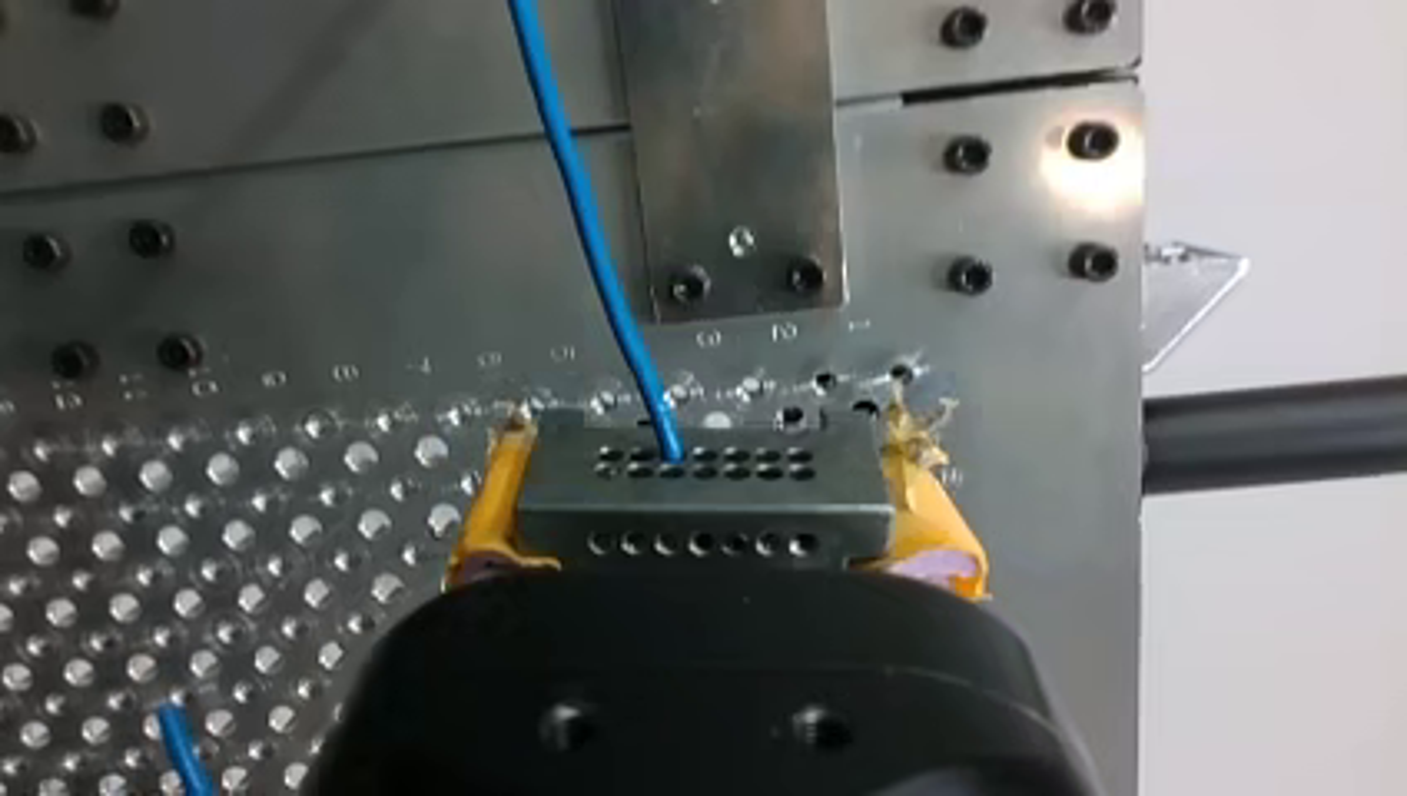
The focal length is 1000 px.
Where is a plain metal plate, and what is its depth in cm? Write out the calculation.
Pixel: (721, 150)
Edge pixels: (635, 162), (834, 146)
Size in pixels = sqrt((834 - 635)^2 + (162 - 146)^2) = 200 px
True size ≈ 5.2 cm
Depth = focal length * true size / size in pixels = 1000 * 5.2 / 200 = 26.0 cm
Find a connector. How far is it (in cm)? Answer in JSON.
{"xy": [698, 489], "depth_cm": 11.5}
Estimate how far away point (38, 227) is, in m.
0.27
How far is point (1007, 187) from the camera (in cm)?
27.0
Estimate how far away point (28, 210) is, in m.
0.27
